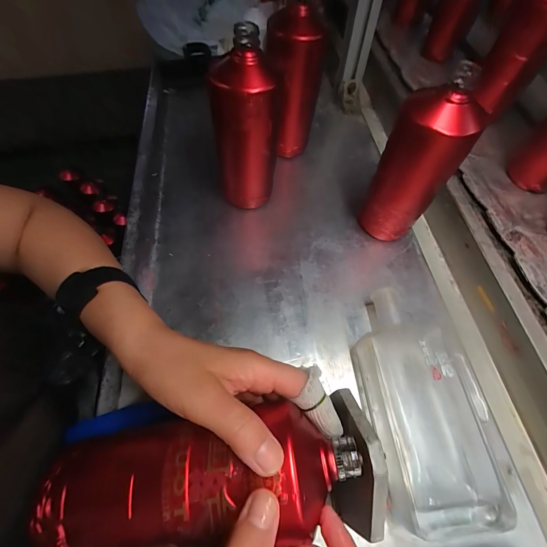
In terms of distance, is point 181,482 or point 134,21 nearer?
point 181,482

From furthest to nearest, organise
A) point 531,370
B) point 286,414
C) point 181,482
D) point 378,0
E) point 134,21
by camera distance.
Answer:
point 134,21, point 378,0, point 531,370, point 286,414, point 181,482

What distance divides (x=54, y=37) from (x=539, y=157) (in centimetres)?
143.8

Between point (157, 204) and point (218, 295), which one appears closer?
point (218, 295)

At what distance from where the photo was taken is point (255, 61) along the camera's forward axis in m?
0.305

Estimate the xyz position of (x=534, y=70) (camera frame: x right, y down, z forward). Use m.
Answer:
(0.424, -0.330, 0.486)

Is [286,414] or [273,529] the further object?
[286,414]

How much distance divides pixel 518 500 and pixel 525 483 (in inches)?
1.39

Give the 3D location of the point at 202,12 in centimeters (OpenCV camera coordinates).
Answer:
(-15.9, -58.6, 67.2)

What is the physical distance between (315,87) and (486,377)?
1.621 ft

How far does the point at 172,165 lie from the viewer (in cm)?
52.5

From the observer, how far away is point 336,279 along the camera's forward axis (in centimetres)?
40.7

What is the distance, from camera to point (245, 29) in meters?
0.291

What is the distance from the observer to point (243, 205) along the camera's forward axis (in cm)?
44.3

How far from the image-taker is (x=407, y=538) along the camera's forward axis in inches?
10.86

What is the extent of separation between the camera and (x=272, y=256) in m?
0.415

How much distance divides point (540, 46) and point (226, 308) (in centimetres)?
60.9

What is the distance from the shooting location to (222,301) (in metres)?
0.386

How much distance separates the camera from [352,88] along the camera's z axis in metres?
0.620

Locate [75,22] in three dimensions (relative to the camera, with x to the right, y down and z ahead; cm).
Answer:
(-60.5, -76.9, 91.6)

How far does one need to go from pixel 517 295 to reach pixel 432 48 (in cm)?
67.3

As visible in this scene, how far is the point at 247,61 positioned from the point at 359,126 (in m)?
0.356

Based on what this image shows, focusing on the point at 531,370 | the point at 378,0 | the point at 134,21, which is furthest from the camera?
the point at 134,21
